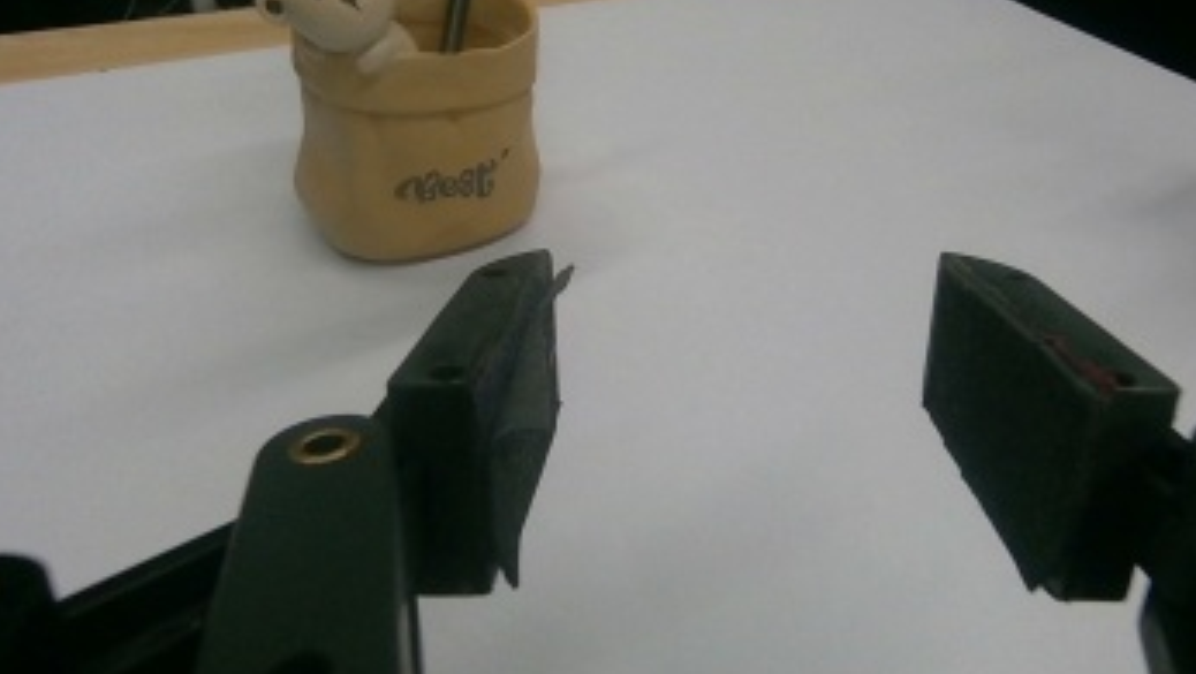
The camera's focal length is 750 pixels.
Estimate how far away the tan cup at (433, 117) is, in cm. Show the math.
Real span ≈ 7.0 cm
Opposite edges: (305, 117), (530, 117)
Apparent span = 530 − 305 = 225 px
Distance = focal length × real span / apparent span = 750 × 7.0 / 225 = 23.3 cm
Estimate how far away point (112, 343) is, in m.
0.217
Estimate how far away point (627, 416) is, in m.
0.226
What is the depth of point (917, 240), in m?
0.323
